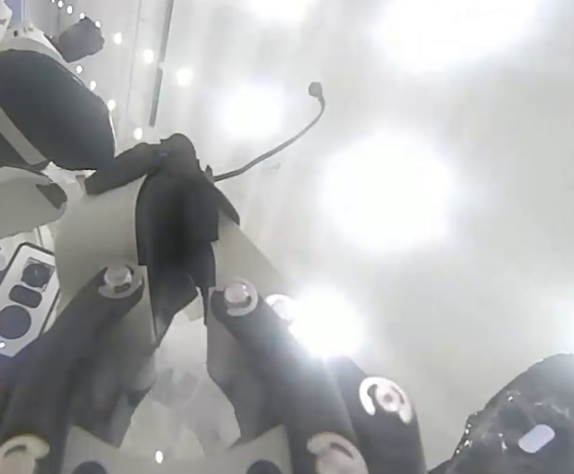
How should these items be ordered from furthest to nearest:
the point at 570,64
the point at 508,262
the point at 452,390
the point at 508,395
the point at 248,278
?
the point at 452,390, the point at 508,262, the point at 570,64, the point at 508,395, the point at 248,278

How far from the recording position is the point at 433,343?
4.318 metres

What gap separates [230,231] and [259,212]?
5.425 m

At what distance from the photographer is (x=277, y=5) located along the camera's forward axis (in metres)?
4.937

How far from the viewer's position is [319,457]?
0.068m

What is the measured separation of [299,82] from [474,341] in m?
3.116

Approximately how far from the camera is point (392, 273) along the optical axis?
4479 millimetres

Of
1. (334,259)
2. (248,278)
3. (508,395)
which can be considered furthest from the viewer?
(334,259)

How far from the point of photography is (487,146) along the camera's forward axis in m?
3.819

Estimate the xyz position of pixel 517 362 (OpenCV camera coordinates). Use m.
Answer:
(1.695, 0.933, 3.914)

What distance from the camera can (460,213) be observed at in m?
4.019

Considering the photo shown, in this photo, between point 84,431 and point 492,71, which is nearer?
point 84,431

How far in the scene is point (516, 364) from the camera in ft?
12.877

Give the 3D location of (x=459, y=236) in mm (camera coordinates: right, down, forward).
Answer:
(1401, -54, 4058)

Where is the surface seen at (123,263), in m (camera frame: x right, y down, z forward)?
(-0.040, 0.006, 0.094)

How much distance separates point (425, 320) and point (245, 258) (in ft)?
14.614

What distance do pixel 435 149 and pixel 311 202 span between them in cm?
144.9

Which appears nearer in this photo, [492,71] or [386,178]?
[492,71]

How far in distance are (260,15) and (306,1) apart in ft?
2.368

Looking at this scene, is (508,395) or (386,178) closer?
(508,395)

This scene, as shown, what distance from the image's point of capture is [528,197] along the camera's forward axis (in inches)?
145.89

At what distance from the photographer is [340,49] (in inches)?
177.65

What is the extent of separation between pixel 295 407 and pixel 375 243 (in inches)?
178.55
